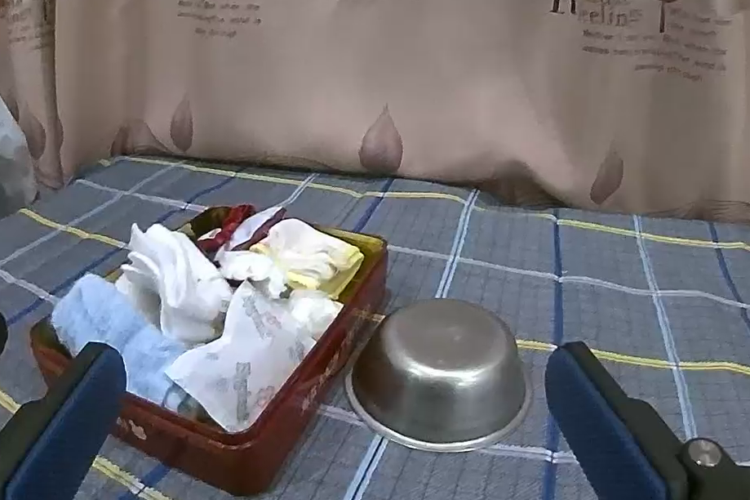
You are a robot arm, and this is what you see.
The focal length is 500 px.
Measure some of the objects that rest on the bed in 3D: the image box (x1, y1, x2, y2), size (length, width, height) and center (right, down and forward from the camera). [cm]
1. metal bowl: [346, 299, 531, 452], [9.3, 9.2, 3.9], [4.2, 8.1, 31.0] cm

